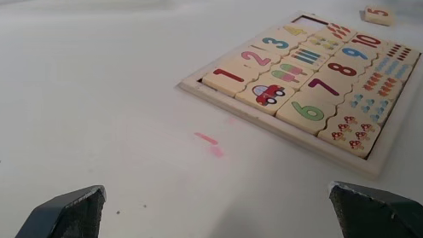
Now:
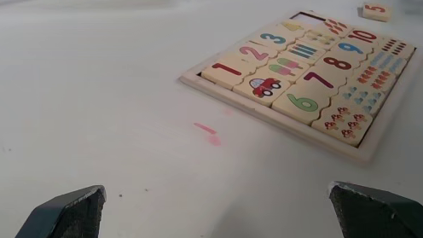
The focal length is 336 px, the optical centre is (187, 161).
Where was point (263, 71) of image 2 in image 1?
[266, 77]
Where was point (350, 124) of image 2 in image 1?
[357, 134]
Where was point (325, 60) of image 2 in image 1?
[329, 66]
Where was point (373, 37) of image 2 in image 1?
[378, 42]
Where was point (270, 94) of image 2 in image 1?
[274, 102]
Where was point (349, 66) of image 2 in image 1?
[354, 73]
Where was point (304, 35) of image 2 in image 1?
[307, 39]
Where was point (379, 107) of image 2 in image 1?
[386, 115]
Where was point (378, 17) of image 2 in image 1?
[381, 21]
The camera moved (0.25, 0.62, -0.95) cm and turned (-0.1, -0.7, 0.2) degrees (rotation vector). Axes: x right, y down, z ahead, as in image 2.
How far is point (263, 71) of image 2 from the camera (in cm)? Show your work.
In image 1: (266, 77)
Lens distortion: small
Corrected for the turn = (266, 77) rotated by (0.1, 0.7, -0.2) degrees = (270, 76)
Disparity in x = 270 − 263 = 7 px, too small to triangulate
Depth by eye ≈ 23.7 cm
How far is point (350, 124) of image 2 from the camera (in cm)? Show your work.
In image 1: (357, 134)
Lens distortion: small
Corrected for the turn = (357, 134) rotated by (0.1, 0.7, -0.2) degrees = (362, 133)
Disparity in x = 362 − 350 = 12 px
Pixels from centre = 362 − 187 = 175 px
Depth = (focal length × move right − pixels from centre × move ahead) / disparity = (336 × 0.25 − 175 × (-0.95)) / 12 = (84 − (-166.25)) / 12 = 250.25 / 12 = 20.9 cm
